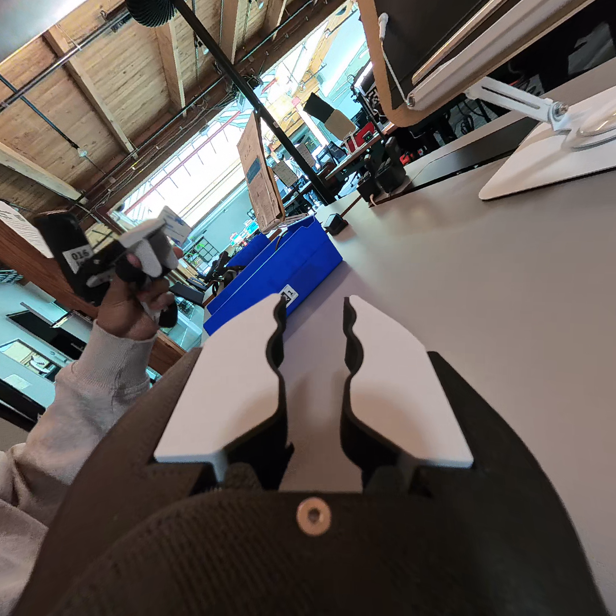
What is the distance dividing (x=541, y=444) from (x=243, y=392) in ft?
0.48

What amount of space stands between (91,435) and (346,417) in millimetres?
423

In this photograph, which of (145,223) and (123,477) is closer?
(123,477)

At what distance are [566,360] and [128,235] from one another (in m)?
0.42

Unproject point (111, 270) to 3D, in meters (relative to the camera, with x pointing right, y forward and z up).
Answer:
(-0.255, 0.390, 0.047)

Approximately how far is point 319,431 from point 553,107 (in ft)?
1.40

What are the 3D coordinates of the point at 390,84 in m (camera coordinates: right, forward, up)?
(0.092, 0.331, 0.249)

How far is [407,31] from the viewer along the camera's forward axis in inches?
11.34

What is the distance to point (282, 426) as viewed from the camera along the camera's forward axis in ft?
0.25

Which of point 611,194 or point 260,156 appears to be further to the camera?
point 260,156

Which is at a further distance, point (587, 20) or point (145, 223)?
point (587, 20)

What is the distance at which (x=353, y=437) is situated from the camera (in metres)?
0.07

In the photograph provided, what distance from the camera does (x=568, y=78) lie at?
1652mm

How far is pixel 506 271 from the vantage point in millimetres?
236

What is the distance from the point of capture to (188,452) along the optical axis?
0.211 ft

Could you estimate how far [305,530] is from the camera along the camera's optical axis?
0.05m

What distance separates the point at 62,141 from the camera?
4.23 metres
